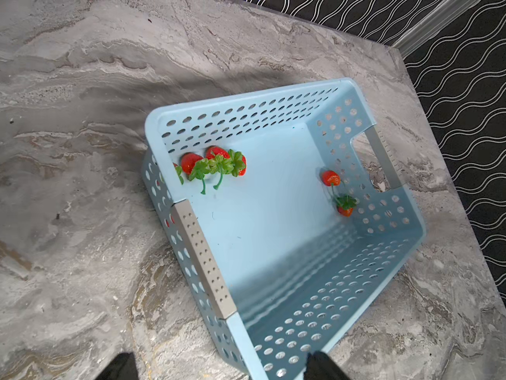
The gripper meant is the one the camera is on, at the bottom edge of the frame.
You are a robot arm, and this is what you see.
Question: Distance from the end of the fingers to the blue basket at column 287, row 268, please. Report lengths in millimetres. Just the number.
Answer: 233

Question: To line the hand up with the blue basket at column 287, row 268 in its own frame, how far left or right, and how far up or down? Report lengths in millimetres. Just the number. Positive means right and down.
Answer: [77, 101]

